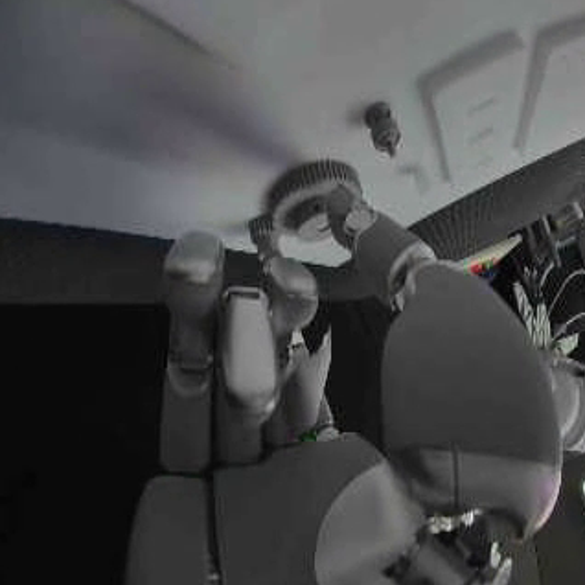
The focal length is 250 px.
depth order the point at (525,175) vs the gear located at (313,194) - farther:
the point at (525,175)
